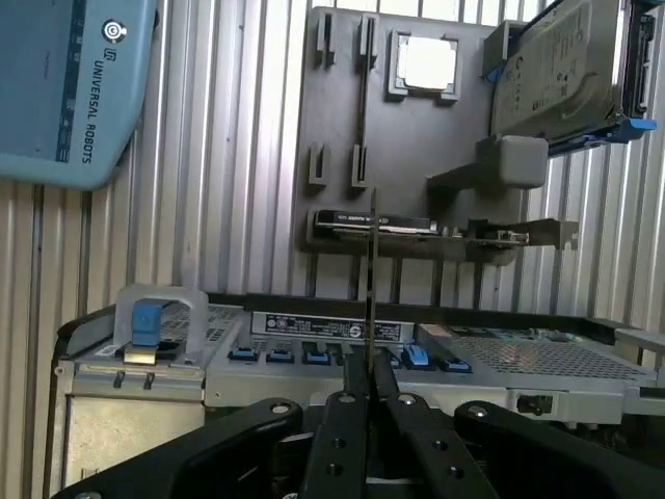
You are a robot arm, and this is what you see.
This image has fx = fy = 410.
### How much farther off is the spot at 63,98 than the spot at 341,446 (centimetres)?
22.5 centimeters

